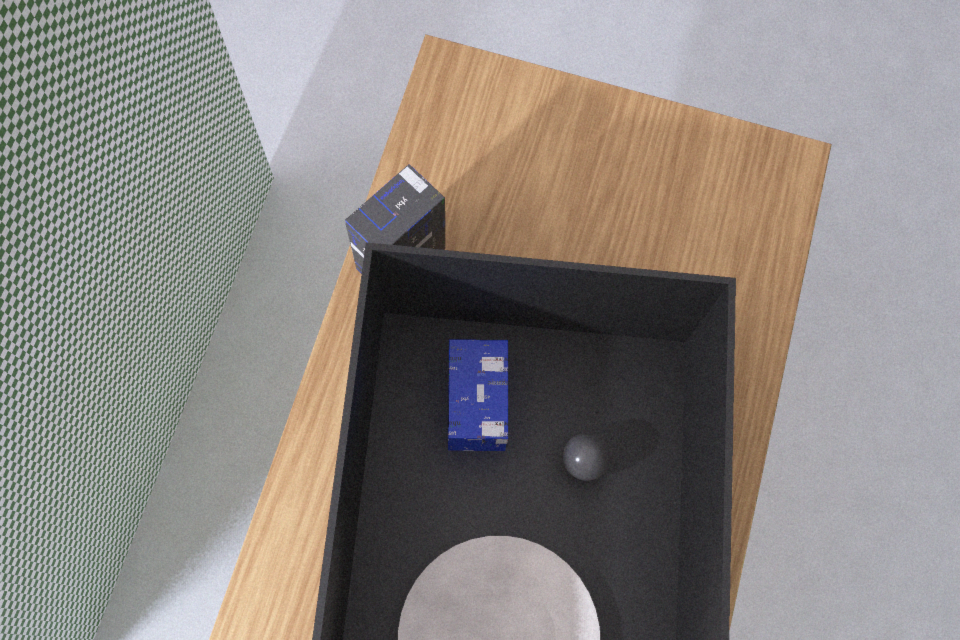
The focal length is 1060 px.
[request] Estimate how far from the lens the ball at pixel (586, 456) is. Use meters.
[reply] 1.24
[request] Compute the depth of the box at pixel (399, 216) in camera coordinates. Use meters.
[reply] 1.21
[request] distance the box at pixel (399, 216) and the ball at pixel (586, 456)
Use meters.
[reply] 0.35
